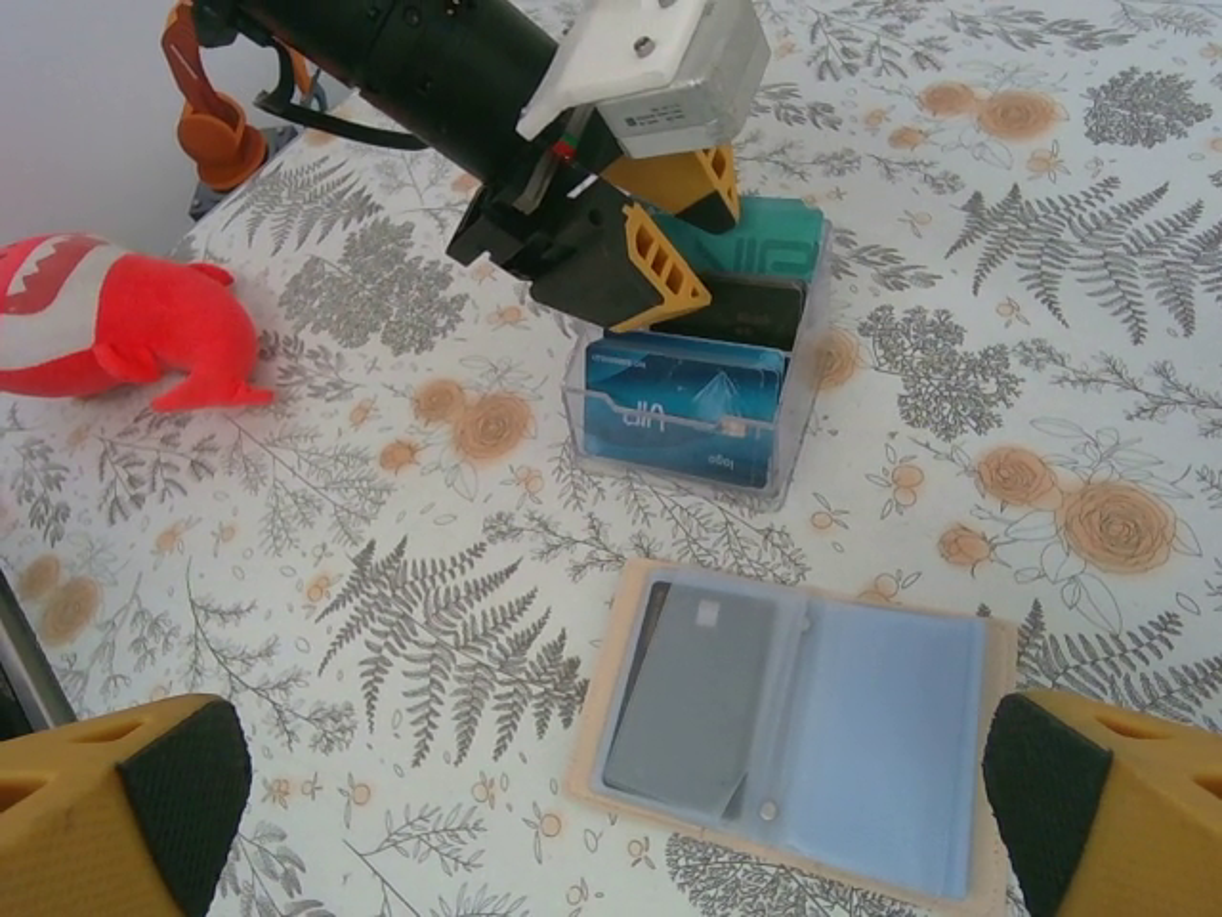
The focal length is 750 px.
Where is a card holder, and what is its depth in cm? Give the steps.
Pixel: (898, 717)
Opposite edges: (781, 860), (826, 597)
Apparent span = √((826 - 781)² + (860 - 597)²) = 267 px
Actual span ≈ 10.0 cm
Distance = focal length · actual span / apparent span = 750 · 10.0 / 267 = 28.1 cm
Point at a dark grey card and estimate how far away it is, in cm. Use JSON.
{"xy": [692, 694], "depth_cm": 30.2}
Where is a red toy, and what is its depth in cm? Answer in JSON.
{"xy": [115, 325], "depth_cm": 45.3}
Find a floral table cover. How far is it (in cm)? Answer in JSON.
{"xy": [1070, 344], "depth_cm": 34.1}
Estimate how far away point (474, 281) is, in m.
0.47
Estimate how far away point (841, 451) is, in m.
0.35
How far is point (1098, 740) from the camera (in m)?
0.08
